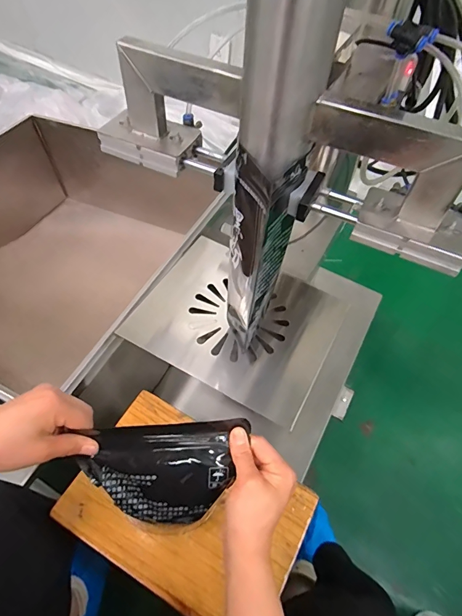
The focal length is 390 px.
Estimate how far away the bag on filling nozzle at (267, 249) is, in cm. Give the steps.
Opposite edges: (284, 173), (252, 354)
Actual size ≈ 21.5 cm
Apparent size = √((284 − 252)² + (354 − 173)²) = 184 px
Distance from the camera = focal length × actual size / apparent size = 390 × 21.5 / 184 = 45.6 cm
